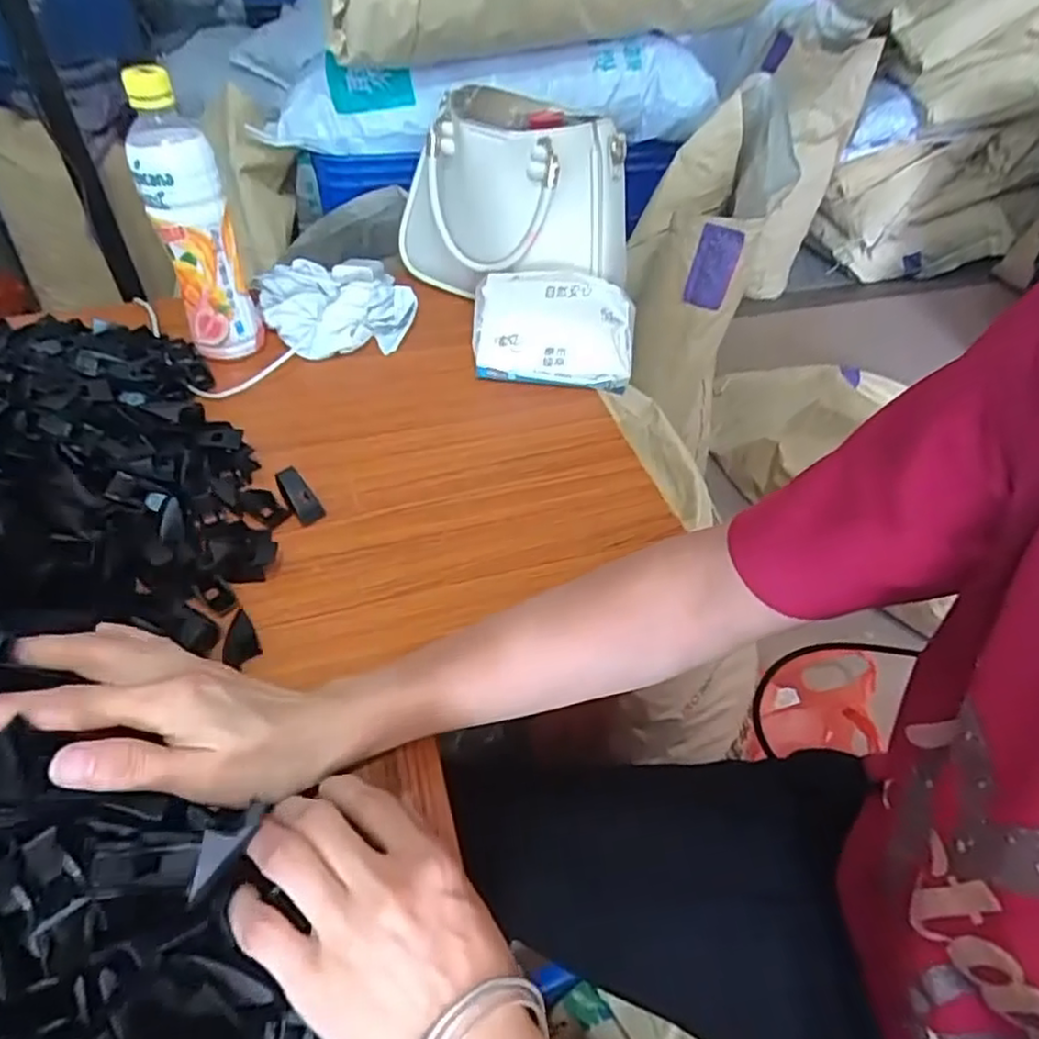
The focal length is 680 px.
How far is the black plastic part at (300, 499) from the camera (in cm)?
48.4
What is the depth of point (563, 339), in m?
0.568
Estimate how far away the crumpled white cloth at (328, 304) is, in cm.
65.8
